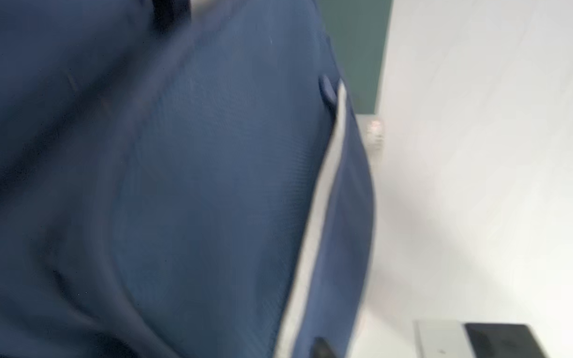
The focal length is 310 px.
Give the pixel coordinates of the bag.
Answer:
(211, 178)

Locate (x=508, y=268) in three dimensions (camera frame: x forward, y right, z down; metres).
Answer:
(0.591, 0.370, 0.142)

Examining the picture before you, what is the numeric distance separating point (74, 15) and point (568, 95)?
68.5cm

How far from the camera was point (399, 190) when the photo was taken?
68.1cm

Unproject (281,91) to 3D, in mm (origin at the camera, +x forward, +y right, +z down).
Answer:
(143, -3, -37)

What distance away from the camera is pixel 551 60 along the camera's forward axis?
565mm

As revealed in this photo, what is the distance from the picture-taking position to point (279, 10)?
142mm

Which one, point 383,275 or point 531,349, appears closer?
point 531,349

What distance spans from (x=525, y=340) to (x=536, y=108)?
0.537m

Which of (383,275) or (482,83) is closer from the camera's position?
(482,83)

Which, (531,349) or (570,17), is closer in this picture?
(531,349)

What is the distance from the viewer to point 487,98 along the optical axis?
607 mm

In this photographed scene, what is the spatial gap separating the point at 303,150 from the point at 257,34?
54 mm

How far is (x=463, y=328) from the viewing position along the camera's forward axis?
0.163m

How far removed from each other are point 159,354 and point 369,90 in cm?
59.5

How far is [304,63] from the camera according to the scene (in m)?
0.167

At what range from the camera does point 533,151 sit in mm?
576

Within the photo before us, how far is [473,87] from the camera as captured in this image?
61.7cm
